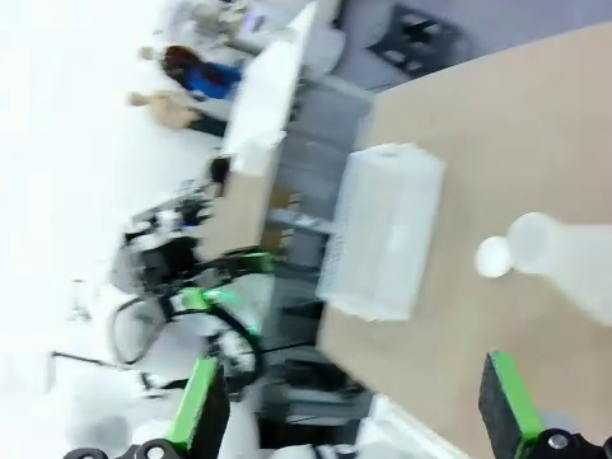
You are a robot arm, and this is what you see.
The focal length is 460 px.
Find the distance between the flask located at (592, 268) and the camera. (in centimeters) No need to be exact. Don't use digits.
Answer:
thirty-three centimetres
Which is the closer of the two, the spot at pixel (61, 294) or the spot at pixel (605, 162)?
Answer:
the spot at pixel (605, 162)
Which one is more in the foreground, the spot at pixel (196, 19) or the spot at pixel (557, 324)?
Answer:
the spot at pixel (557, 324)
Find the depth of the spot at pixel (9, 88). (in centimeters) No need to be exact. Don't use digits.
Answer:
three hundred sixty-one centimetres
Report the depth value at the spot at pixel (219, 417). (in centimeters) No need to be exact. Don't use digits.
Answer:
thirteen centimetres
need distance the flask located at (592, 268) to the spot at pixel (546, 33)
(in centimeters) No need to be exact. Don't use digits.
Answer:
one hundred eighty centimetres
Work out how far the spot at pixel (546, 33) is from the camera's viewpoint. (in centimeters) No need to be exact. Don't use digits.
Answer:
one hundred sixty-eight centimetres
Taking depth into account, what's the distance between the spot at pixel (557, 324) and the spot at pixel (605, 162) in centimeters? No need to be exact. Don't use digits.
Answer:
nineteen centimetres
